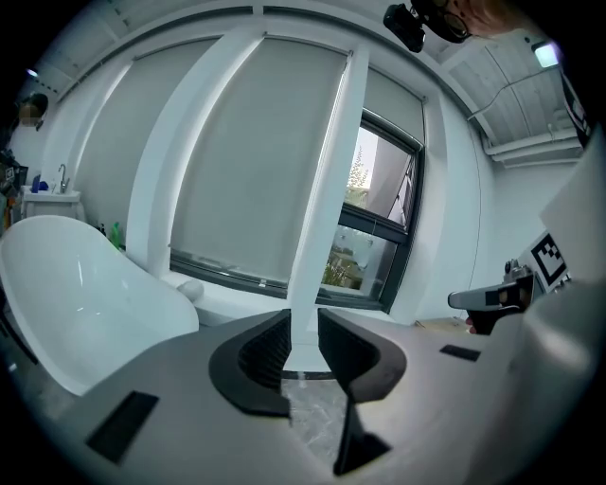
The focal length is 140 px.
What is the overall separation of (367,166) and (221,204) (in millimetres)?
1014

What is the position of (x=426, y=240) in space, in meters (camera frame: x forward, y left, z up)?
(0.831, -0.869, 0.005)

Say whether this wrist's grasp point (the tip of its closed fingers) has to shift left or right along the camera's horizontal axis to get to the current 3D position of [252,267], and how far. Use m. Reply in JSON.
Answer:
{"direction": "left", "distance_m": 0.290}

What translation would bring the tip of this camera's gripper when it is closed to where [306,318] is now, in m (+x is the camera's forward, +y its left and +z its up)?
(0.530, -0.003, -0.324)

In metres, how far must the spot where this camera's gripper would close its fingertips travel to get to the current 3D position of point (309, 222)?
0.617

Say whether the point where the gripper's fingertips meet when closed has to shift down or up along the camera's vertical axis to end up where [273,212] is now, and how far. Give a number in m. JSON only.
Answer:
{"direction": "up", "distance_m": 0.203}

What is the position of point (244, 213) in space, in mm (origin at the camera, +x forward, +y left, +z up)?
(714, 312, 144)

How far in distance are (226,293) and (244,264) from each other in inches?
9.24

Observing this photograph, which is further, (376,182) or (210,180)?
(376,182)

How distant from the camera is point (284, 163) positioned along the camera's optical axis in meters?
0.714

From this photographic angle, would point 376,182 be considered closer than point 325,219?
No

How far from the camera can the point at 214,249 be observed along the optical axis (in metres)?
0.707

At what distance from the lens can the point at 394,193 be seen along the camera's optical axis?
3.667ft

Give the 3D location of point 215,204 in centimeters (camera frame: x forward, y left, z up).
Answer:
(68.4, 47.7, 19.8)

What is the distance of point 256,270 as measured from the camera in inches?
29.53

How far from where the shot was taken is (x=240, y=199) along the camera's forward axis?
0.702 meters

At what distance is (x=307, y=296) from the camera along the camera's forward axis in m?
0.629

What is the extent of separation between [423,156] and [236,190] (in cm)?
145.7

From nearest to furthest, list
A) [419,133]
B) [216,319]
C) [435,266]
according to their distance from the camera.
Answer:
[216,319] → [435,266] → [419,133]

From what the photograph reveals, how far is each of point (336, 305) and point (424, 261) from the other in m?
0.697

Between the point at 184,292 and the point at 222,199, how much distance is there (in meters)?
0.512

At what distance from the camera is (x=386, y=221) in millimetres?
922

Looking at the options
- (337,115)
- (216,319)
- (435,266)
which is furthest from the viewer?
(435,266)

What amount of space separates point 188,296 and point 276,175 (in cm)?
76.9

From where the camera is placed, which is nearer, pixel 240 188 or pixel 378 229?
pixel 240 188

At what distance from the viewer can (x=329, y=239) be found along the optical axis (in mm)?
616

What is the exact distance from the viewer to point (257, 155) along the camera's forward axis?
68.8 centimetres
